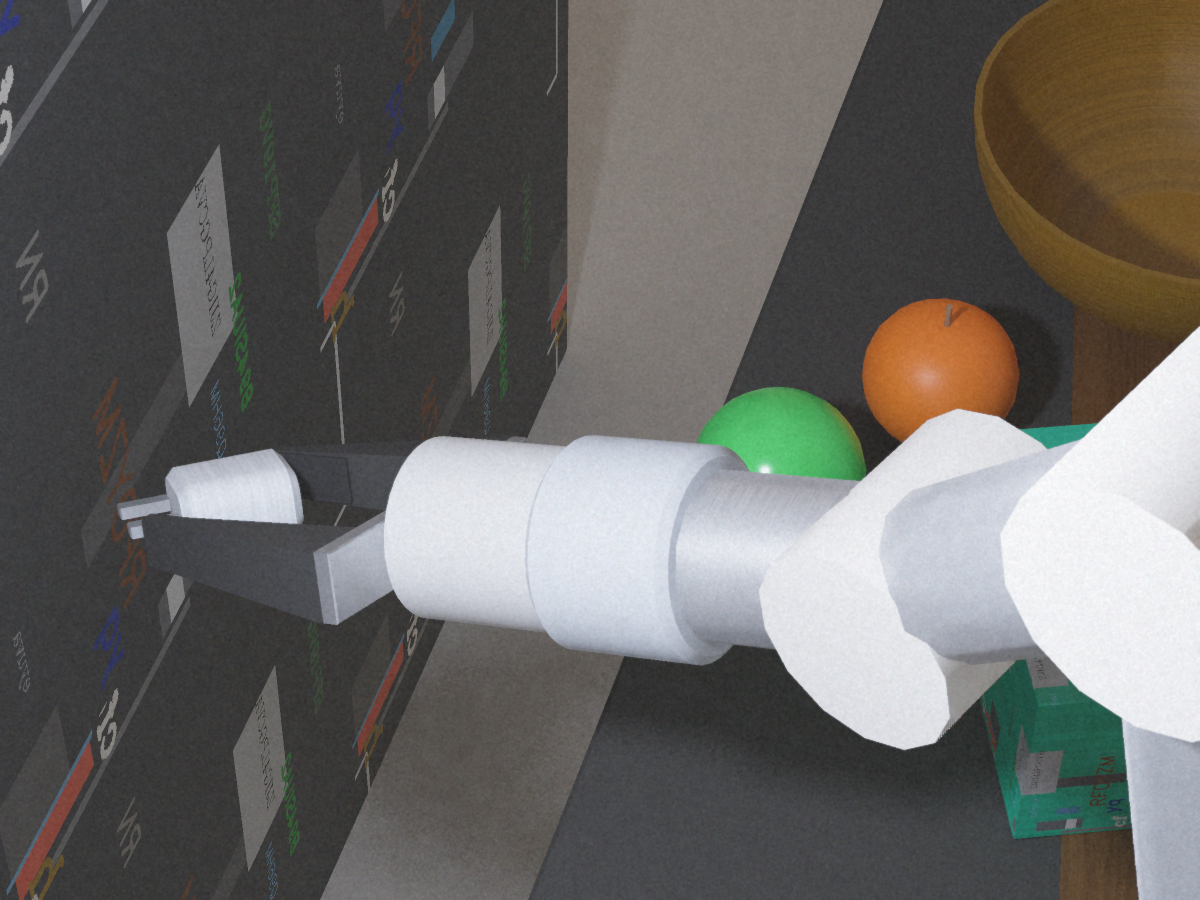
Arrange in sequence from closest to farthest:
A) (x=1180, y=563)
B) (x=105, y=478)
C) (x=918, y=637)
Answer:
(x=1180, y=563), (x=918, y=637), (x=105, y=478)

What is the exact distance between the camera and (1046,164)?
1323 millimetres

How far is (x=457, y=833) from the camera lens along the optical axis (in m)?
1.874

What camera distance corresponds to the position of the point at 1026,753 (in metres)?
1.082

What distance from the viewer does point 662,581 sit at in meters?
0.912

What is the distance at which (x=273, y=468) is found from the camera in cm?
102.9

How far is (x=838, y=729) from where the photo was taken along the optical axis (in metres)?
1.149

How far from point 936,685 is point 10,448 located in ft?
1.573

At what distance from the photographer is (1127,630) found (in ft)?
2.221

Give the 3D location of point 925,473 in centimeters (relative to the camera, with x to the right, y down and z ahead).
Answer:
(9.2, 0.7, 88.5)

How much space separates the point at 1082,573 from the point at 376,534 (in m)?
0.334

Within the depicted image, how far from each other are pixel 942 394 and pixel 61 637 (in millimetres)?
389

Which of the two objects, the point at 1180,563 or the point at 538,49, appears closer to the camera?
the point at 1180,563

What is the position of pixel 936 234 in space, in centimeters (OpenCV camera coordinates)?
(14.2, -9.1, 132.4)

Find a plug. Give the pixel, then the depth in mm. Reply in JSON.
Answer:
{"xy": [225, 492], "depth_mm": 1020}

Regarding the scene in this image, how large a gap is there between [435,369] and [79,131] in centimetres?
62.1

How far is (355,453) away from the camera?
1042 mm

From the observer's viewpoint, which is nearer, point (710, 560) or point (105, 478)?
point (710, 560)
